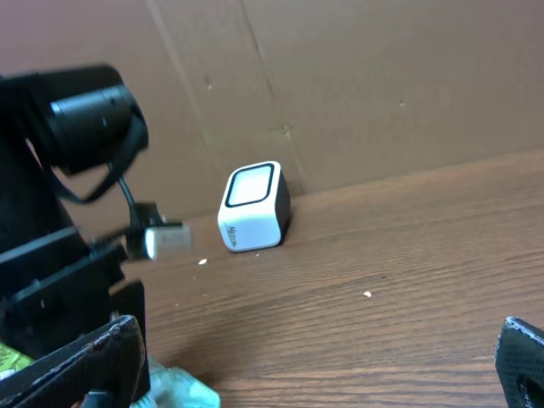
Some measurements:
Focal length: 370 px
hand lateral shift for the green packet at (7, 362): 0.32 m left.
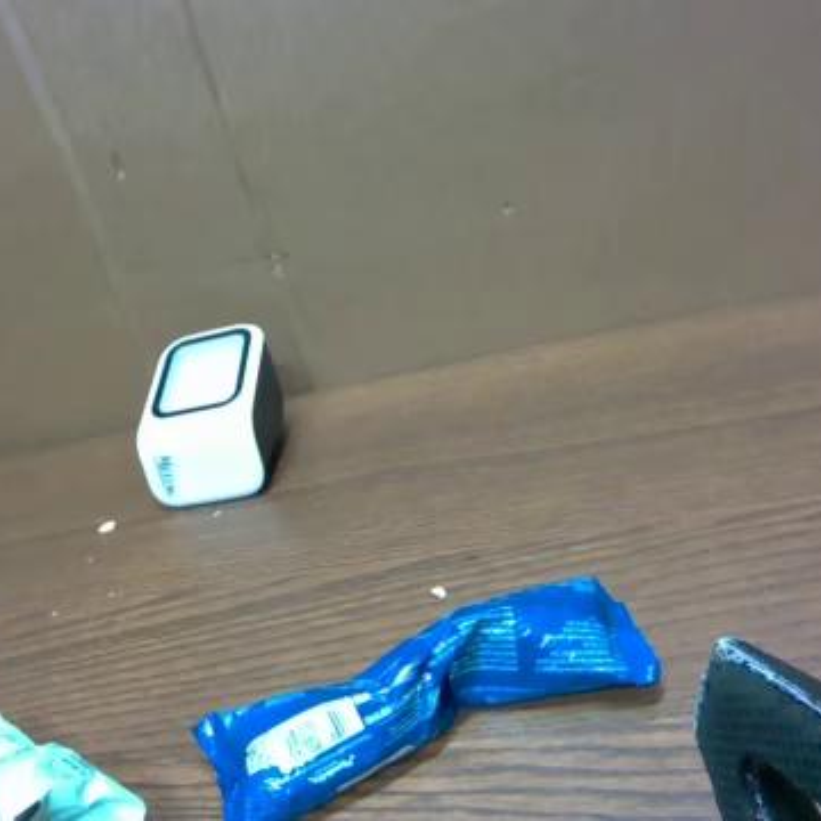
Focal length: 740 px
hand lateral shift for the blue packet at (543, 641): 0.08 m right.
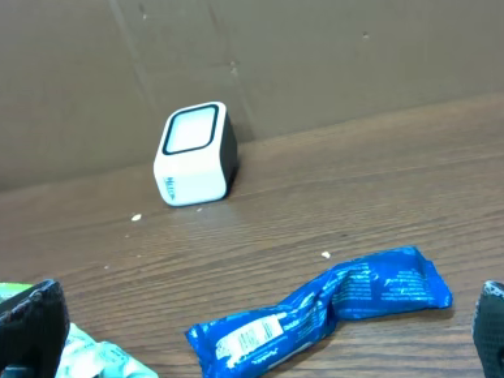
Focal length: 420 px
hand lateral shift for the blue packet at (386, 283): 0.08 m right.
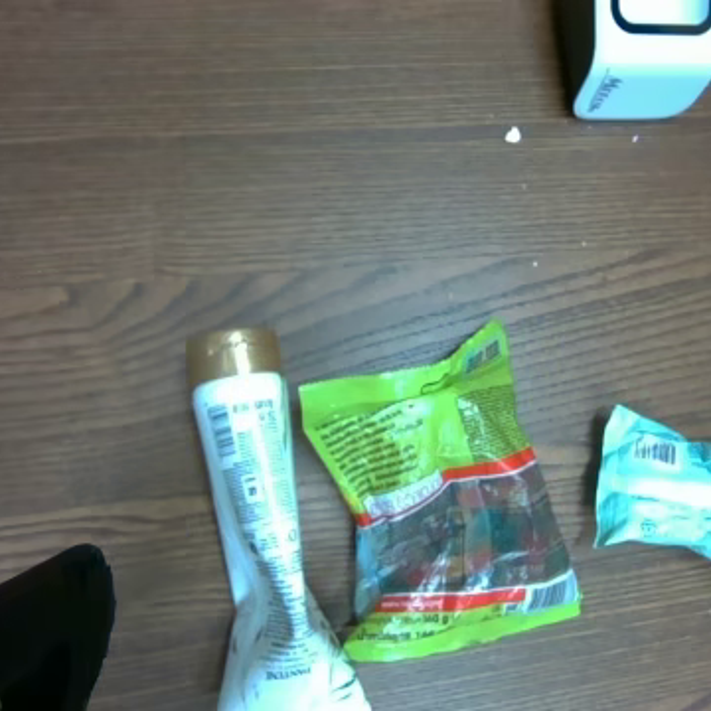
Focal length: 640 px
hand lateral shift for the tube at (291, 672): 0.07 m left.
